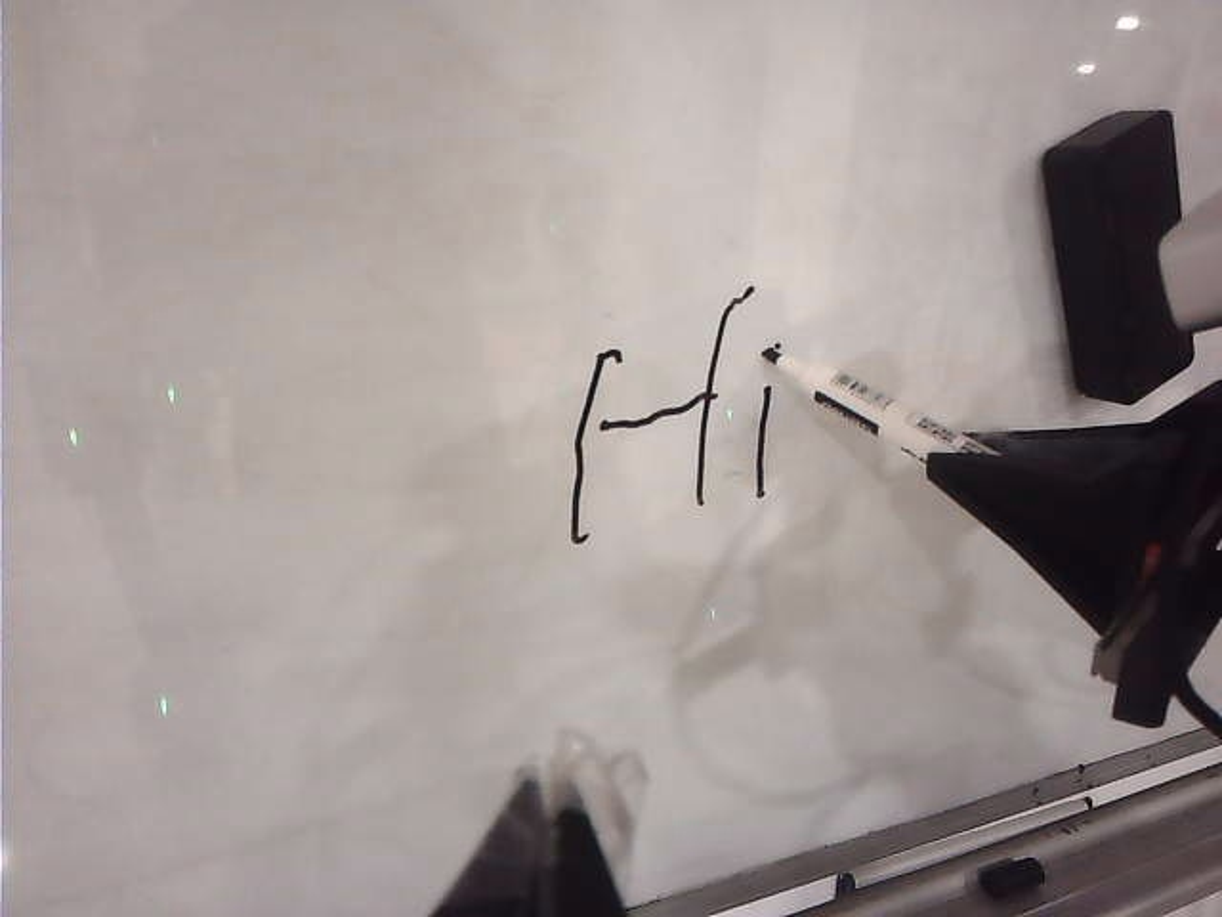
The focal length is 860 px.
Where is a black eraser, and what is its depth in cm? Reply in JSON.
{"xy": [1119, 249], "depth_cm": 37.4}
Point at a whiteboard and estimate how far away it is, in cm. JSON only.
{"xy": [287, 287], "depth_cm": 26.8}
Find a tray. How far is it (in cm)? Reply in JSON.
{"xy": [1100, 826], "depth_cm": 52.5}
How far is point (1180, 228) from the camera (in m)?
0.209
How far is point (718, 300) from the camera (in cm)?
33.3
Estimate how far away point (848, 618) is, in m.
0.410
